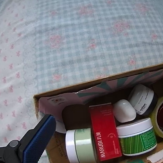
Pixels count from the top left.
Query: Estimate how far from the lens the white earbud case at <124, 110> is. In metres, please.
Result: 0.217 m
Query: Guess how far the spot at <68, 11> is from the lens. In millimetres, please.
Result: 337 mm
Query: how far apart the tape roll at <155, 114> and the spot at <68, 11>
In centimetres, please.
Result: 33.9 cm
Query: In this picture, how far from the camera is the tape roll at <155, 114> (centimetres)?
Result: 21.3 cm
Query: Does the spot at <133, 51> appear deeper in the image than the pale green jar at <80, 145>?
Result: yes
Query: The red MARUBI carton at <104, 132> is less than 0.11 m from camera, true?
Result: no
